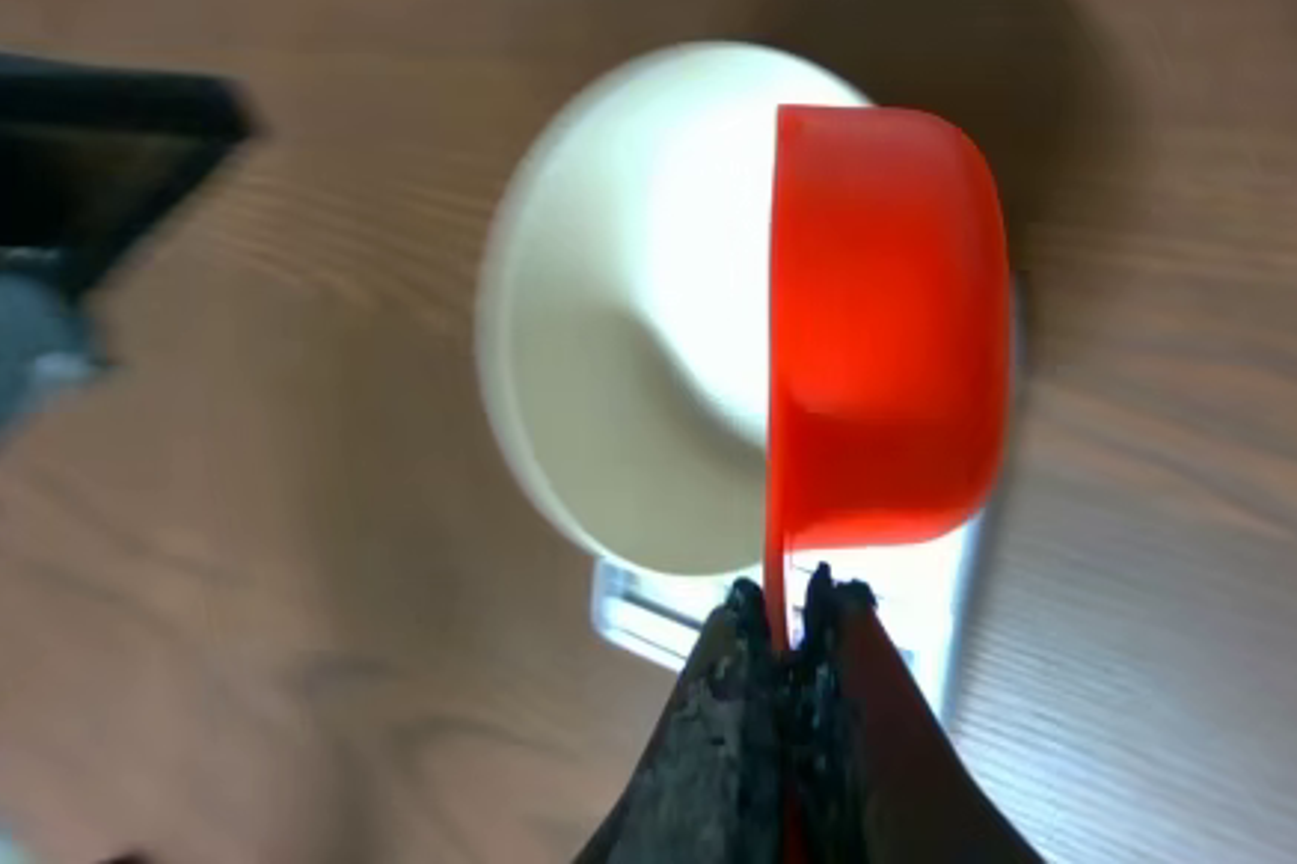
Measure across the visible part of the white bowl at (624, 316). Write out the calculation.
Actual span ~ 16.6 cm
Opposite edges: (587, 550), (707, 41)
Apparent span = sqrt((707 - 587)**2 + (550 - 41)**2) = 523 px
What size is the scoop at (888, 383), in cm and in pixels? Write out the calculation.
Actual span ~ 4.9 cm
Opposite edges: (885, 541), (895, 107)
Apparent span = sqrt((895 - 885)**2 + (541 - 107)**2) = 434 px
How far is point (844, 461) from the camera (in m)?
0.096
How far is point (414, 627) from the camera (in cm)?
49.9
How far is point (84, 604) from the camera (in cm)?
67.3
